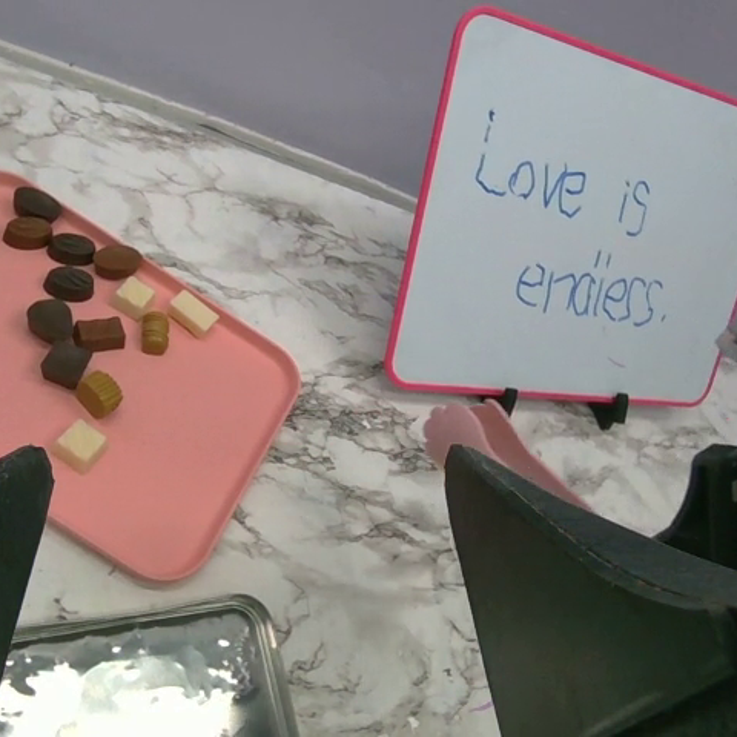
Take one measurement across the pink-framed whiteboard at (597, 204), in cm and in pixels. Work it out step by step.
Real size ≈ 29.8 cm
Edge pixels: (555, 398), (628, 61)
Size in the image = √((628 - 555)² + (398 - 61)²) = 345 px
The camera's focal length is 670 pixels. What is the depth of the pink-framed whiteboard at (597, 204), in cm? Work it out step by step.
Distance from the camera = focal length · real size / size in the image = 670 · 29.8 / 345 = 57.9 cm
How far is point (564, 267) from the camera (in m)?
0.591
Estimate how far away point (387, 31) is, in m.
0.630
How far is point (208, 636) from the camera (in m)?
0.401
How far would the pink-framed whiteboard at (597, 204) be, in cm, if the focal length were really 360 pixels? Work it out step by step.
Distance from the camera = focal length · real size / size in the image = 360 · 29.8 / 345 = 31.1 cm
